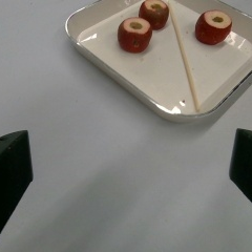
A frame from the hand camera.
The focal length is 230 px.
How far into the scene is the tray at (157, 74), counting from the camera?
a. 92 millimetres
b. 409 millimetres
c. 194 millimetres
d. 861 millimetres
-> c
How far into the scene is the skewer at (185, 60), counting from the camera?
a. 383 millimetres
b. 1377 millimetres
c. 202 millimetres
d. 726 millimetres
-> c
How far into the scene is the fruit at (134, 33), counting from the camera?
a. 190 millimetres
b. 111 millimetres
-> a
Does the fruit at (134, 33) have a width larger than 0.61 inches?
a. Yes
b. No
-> a
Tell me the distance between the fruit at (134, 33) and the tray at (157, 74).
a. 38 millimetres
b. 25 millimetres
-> a
